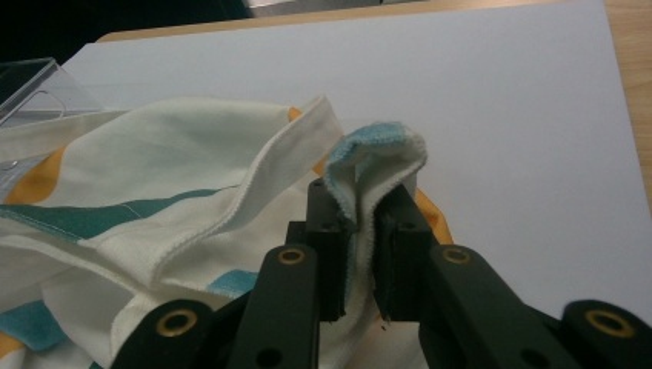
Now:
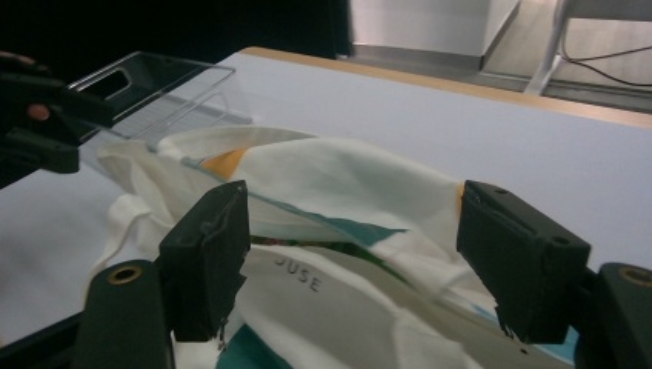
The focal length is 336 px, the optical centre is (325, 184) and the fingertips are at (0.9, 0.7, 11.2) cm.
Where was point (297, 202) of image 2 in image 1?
[141, 187]
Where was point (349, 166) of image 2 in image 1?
[182, 129]
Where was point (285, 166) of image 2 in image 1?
[113, 151]
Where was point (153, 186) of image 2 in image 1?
out of view
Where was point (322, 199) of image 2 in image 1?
[167, 175]
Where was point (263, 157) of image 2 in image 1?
[86, 147]
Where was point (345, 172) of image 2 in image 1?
[180, 137]
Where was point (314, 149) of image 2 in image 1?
[138, 122]
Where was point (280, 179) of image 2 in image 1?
[113, 166]
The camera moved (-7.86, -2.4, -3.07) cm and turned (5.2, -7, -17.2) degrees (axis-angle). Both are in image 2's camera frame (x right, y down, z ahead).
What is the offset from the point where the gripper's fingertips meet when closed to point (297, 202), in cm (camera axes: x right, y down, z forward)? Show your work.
In image 1: (141, 187)
Lens distortion: small
Without the rotation = (141, 187) rotated by (-5.2, 7, 17.2) degrees = (193, 171)
Disparity in x = 193 − 297 = -104 px
Pixels from centre = 193 − 325 = -132 px
Depth = (focal length × move right − pixels from centre × move ahead) ÷ disparity = (336 × (-7.86) − (-132) × (-3.07)) ÷ (-104) = (-2640.96 − 405.24) ÷ (-104) = -3046.2 ÷ (-104) = 29.3 cm
Right of the camera = (x − centre x) × depth ÷ focal length = (297 − 325) × 29.3 ÷ 336 = -2.4 cm
Down from the camera = (y − centre y) × depth ÷ focal length = (202 − 184) × 29.3 ÷ 336 = 1.6 cm
Offset = (right, down, depth) − fingertips = (-2.4, 1.6, 29.3) − (0.9, 0.7, 11.2) = (-3.3, 0.9, 18.1) cm
Is that point where the fingertips would close? no
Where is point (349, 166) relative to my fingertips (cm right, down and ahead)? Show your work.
In image 1: (182, 129)
Lens distortion: small
Without the rotation = (182, 129) rotated by (-5.2, 7, 17.2) degrees = (246, 129)
Disparity in x = 246 − 349 = -103 px
Pixels from centre = 246 − 325 = -79 px
Depth = (focal length × move right − pixels from centre × move ahead) ÷ disparity = (336 × (-7.86) − (-79) × (-3.07)) ÷ (-103) = (-2640.96 − 242.53) ÷ (-103) = -2883.49 ÷ (-103) = 28.0 cm
Right of the camera = (x − centre x) × depth ÷ focal length = (349 − 325) × 28.0 ÷ 336 = 2.0 cm
Down from the camera = (y − centre y) × depth ÷ focal length = (166 − 184) × 28.0 ÷ 336 = -1.5 cm
Offset = (right, down, depth) − fingertips = (2.0, -1.5, 28.0) − (0.9, 0.7, 11.2) = (1.1, -2.2, 16.8) cm
Is that point where the fingertips would close? no
